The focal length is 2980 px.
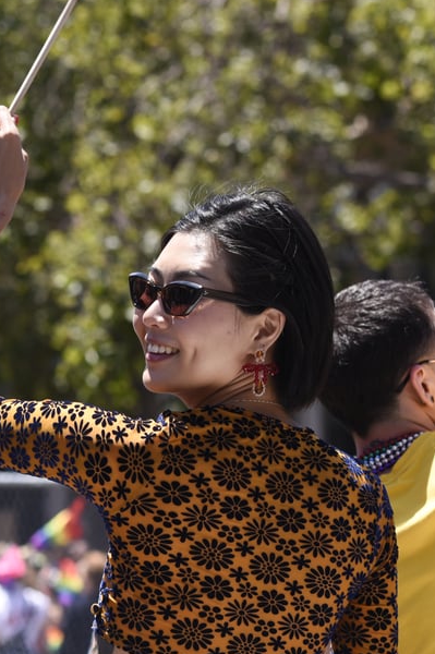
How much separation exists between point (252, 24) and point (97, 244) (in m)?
3.10

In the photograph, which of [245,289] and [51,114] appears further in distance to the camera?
[51,114]

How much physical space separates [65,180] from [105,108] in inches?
46.1

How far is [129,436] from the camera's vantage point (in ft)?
13.5

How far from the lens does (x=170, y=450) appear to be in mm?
4134

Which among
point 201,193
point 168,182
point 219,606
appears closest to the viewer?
point 219,606

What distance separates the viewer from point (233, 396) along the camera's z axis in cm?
448

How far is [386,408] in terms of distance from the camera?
573 centimetres

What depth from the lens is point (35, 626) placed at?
18.9m

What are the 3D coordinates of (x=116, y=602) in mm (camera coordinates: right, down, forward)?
(-143, 388, 4188)

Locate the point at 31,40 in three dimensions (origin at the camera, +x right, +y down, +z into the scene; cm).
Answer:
(-174, -267, 2791)

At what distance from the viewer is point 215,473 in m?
4.17

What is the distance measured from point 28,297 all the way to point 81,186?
247 centimetres

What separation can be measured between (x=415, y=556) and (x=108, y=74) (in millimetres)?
22281

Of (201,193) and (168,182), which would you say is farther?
(168,182)

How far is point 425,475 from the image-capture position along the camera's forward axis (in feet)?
17.7

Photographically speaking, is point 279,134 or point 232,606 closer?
point 232,606

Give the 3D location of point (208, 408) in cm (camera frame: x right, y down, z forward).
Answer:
(-1, 12, 428)

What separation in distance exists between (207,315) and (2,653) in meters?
14.2

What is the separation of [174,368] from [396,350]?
1334 mm

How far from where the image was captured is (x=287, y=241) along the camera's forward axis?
453 centimetres

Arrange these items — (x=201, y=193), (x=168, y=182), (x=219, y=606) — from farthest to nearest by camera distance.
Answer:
1. (x=168, y=182)
2. (x=201, y=193)
3. (x=219, y=606)

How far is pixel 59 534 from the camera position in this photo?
760 inches
